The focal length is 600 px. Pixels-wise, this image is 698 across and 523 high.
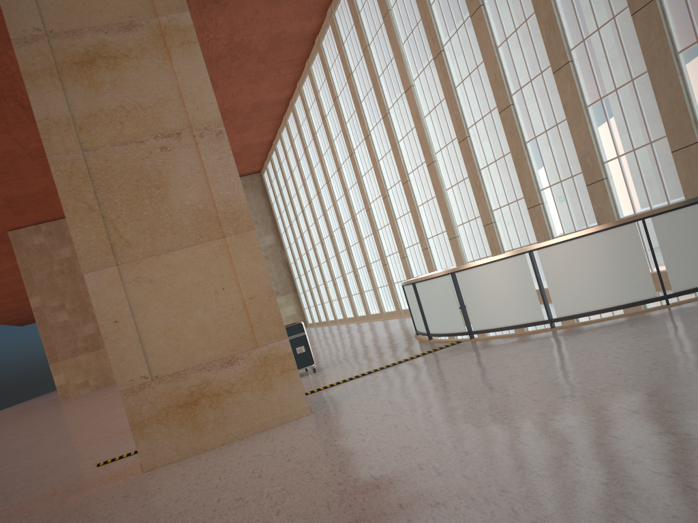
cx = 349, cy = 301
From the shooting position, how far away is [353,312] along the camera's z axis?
153ft

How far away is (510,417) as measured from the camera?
698 centimetres

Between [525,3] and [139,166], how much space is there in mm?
13810

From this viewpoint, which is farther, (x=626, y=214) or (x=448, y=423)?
(x=626, y=214)

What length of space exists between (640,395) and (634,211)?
12.0 meters

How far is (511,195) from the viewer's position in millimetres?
22152

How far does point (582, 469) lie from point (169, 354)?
7537 millimetres

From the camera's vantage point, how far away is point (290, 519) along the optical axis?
575 cm

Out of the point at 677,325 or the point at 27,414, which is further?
the point at 27,414

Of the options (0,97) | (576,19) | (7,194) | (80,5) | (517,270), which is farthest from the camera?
(7,194)

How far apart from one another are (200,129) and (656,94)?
11.1 m

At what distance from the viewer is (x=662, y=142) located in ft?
49.8

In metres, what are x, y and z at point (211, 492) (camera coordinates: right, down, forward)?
(-1.73, 2.42, 7.62)

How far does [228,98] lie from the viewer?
4197 cm

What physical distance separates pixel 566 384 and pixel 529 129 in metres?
14.5

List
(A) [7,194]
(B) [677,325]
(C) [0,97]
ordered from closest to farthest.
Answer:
1. (B) [677,325]
2. (C) [0,97]
3. (A) [7,194]

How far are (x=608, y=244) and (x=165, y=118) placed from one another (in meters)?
8.45

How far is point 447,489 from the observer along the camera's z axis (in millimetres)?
5315

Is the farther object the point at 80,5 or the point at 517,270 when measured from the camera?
the point at 517,270

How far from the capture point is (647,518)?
12.5ft

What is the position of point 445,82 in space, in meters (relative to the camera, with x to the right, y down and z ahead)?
(3.83, -8.68, 23.96)

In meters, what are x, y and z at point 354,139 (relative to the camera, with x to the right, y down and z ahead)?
(0.34, -9.55, 35.74)

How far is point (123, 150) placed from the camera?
10519mm
